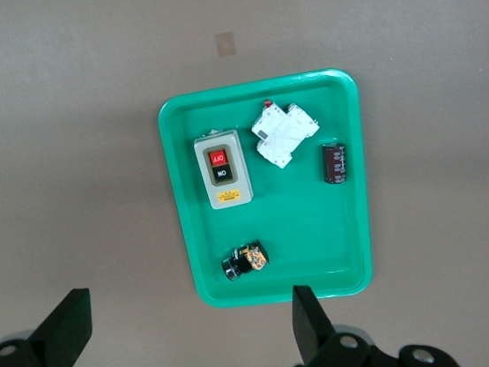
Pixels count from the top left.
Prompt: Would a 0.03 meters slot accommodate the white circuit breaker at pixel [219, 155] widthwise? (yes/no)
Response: no

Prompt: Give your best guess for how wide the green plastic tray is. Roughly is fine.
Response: 0.26 meters

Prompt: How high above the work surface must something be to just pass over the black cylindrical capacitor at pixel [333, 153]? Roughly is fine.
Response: It reaches 0.03 meters.

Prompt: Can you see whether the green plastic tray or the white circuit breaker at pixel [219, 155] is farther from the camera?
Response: My answer is the green plastic tray.

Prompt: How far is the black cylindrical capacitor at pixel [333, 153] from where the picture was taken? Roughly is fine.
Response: I'd estimate 0.45 meters.

